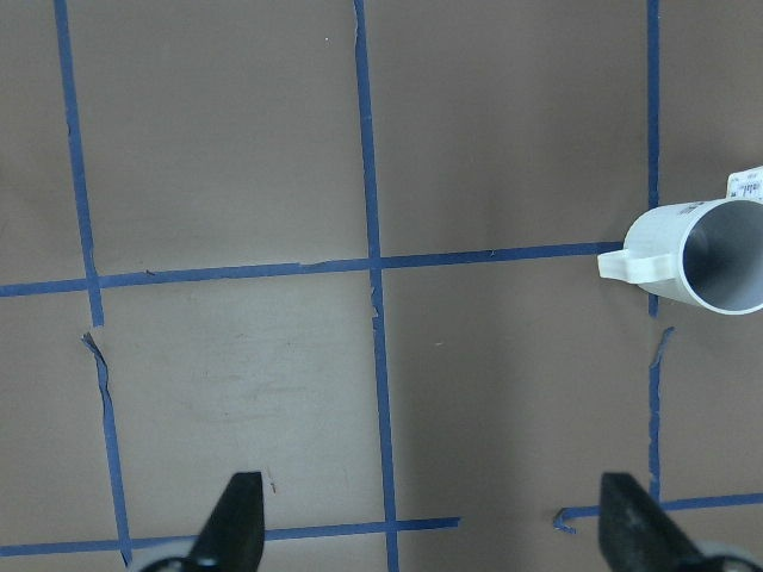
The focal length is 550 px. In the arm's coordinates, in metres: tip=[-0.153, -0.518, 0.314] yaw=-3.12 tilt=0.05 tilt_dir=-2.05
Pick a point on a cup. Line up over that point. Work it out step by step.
Cup: pixel (693, 253)
Going straight down, the gripper lands at: (392, 329)
Offset right in the image ~ 0.260 m
Offset up in the image ~ 0.060 m
Image right, in the arm's axes = (cos(yaw), sin(yaw)) = (cos(-3.12), sin(-3.12)) = (-1.000, -0.022)
Image up, in the arm's axes = (-sin(yaw), cos(yaw)) = (0.022, -1.000)
Move = offset right * image right + offset up * image up = 0.260 * (-1.000, -0.022) + 0.060 * (0.022, -1.000) = (-0.259, -0.066) m
Goal = tip + move = (-0.153, -0.518) + (-0.259, -0.066) = (-0.412, -0.584) m
Distance to move = sqrt((-0.259)**2 + (-0.066)**2) = 0.267 m
Lined up before moving (within 0.02 m)? 0.267 >= 0.02, so no
